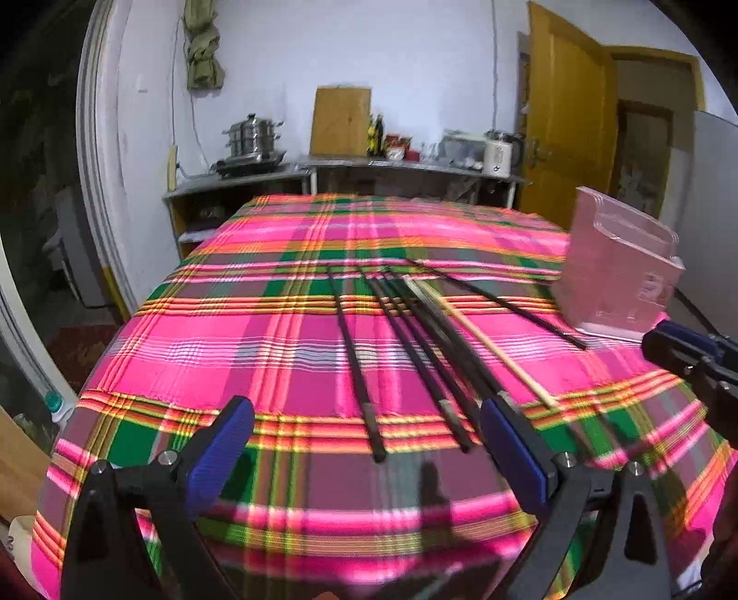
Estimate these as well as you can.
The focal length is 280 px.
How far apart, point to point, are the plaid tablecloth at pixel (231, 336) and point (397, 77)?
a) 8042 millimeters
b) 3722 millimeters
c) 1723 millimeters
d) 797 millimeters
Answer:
c
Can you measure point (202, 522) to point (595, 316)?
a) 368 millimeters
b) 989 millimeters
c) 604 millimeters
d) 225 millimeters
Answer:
a
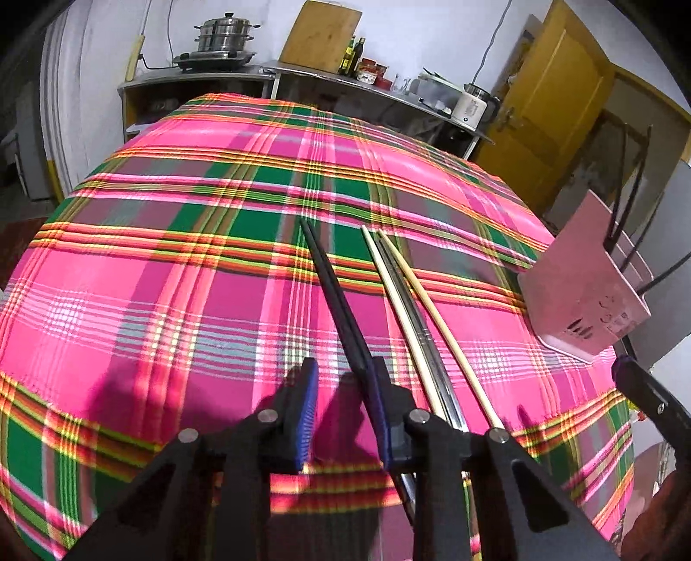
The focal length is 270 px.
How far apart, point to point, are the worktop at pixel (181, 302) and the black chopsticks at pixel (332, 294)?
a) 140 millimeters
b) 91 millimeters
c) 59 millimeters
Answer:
b
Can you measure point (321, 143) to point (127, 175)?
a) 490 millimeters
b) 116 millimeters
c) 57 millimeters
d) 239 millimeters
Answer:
d
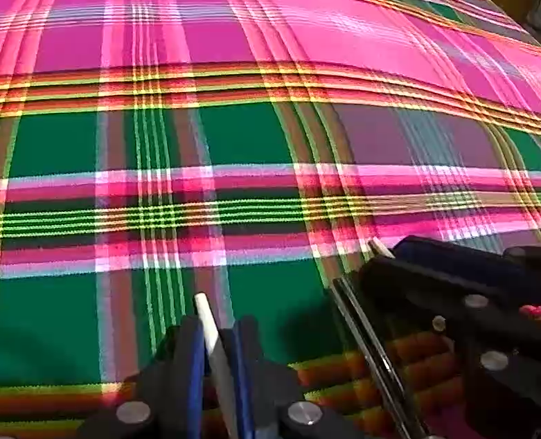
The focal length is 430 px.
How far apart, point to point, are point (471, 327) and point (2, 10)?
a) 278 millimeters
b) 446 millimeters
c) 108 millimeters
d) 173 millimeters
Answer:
a
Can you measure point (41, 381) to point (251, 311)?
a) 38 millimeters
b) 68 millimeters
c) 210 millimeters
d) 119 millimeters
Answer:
b
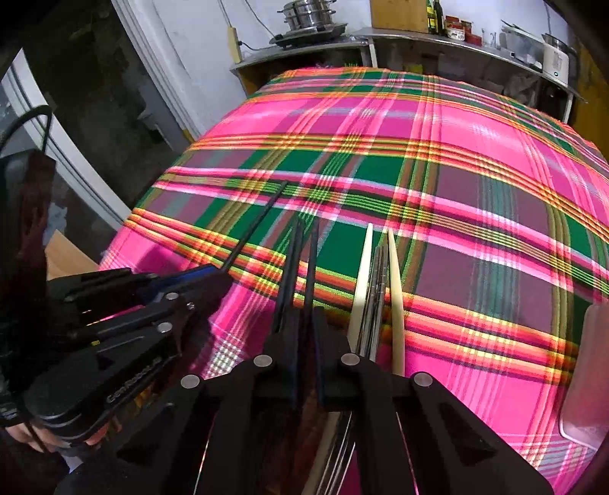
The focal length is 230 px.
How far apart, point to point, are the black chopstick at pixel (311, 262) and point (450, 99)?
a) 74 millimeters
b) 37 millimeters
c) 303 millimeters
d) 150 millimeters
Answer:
c
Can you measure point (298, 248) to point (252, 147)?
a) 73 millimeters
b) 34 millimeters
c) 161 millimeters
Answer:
c
